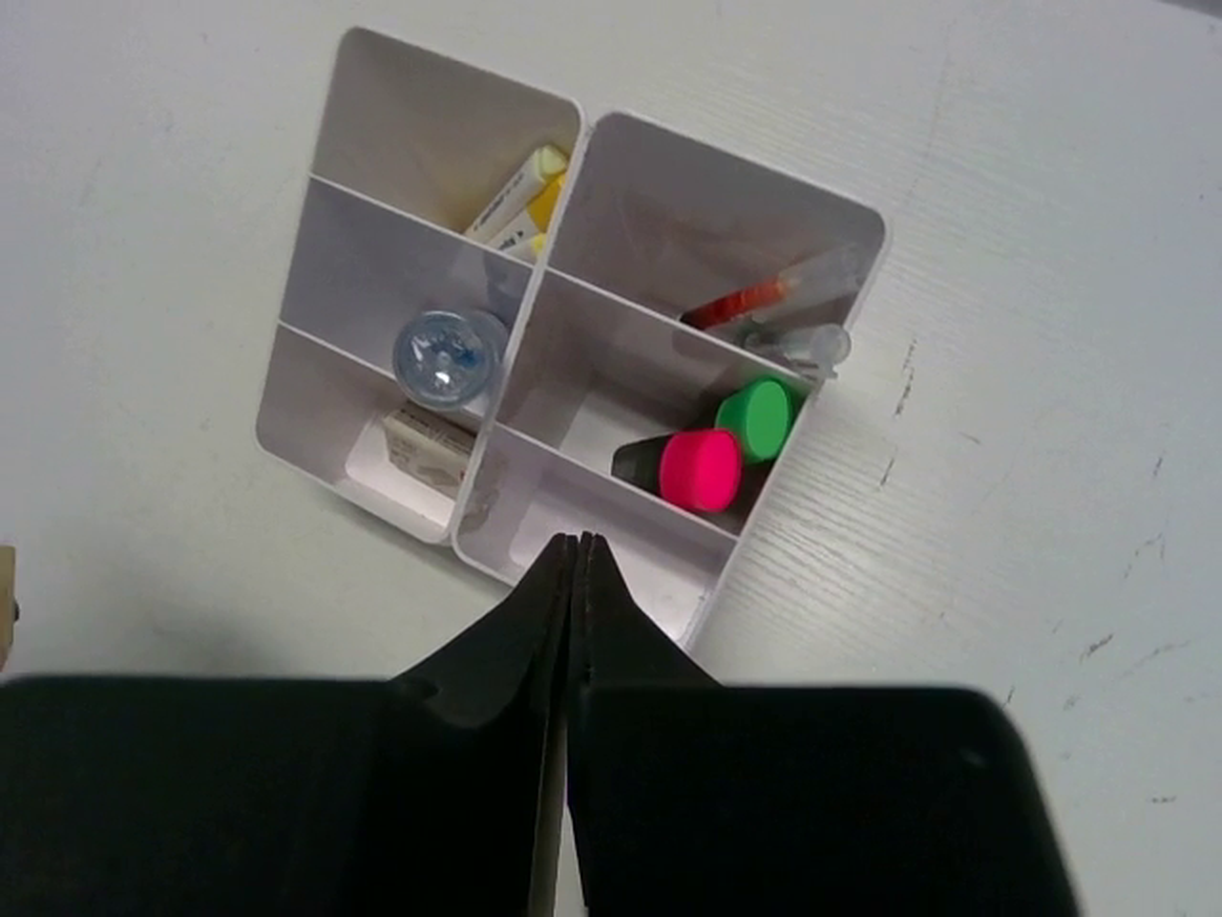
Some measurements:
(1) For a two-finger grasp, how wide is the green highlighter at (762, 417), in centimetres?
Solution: 2.2 cm
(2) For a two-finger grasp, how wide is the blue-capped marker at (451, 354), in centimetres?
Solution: 3.4 cm
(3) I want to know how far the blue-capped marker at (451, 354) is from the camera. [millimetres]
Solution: 231 mm
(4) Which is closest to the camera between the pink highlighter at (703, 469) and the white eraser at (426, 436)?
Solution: The pink highlighter
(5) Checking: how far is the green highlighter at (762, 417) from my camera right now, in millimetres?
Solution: 231 mm
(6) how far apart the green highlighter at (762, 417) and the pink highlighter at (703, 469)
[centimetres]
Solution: 2.4 cm
